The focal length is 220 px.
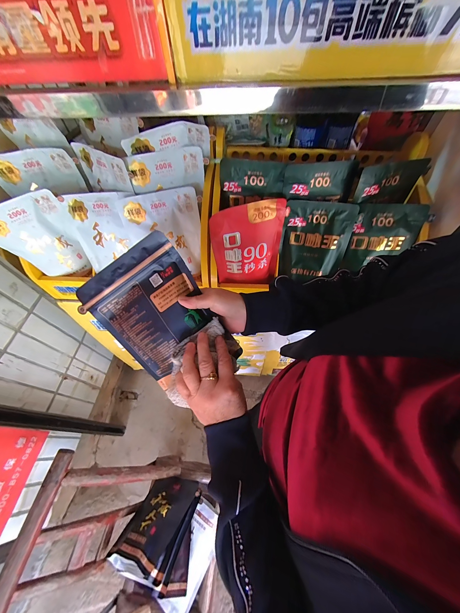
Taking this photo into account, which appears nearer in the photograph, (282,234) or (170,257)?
(170,257)

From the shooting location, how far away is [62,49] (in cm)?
25.9

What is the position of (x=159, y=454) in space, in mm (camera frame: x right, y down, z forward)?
(-340, 713, 1053)

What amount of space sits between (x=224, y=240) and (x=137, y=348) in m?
0.282

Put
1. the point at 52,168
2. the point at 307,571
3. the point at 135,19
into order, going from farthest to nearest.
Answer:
the point at 52,168 > the point at 135,19 > the point at 307,571

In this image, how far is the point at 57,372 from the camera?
32.26 inches

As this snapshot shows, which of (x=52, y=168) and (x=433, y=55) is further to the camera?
(x=52, y=168)

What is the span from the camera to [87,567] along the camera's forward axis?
54.5 centimetres

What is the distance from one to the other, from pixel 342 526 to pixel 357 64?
0.437 metres

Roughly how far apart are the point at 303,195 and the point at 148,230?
362mm

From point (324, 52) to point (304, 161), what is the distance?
36.0 centimetres

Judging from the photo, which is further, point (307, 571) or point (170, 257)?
point (170, 257)

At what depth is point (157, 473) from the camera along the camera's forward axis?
0.687m

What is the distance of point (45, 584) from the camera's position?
469mm

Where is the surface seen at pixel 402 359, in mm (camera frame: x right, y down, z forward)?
(132, 41, 168)

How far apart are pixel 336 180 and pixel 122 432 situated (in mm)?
1342

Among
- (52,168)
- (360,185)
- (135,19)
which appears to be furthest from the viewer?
(52,168)

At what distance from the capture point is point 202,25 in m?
0.241

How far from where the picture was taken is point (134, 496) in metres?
0.967

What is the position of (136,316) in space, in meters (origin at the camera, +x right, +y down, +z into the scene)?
(-0.143, 0.015, 0.334)

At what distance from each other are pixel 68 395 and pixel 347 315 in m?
1.046

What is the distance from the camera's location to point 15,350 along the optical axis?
0.680 meters

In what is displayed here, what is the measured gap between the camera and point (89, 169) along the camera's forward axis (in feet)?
1.780
